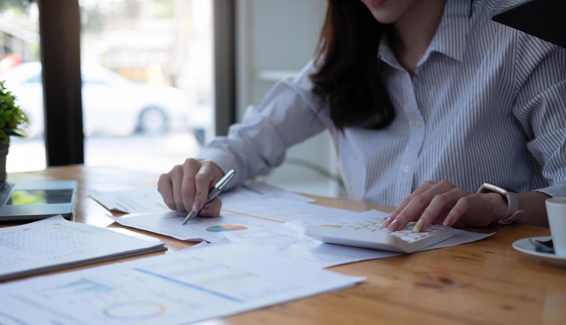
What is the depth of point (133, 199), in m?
1.074
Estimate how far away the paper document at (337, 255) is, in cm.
72.8
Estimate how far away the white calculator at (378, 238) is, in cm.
70.1
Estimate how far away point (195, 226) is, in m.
0.857
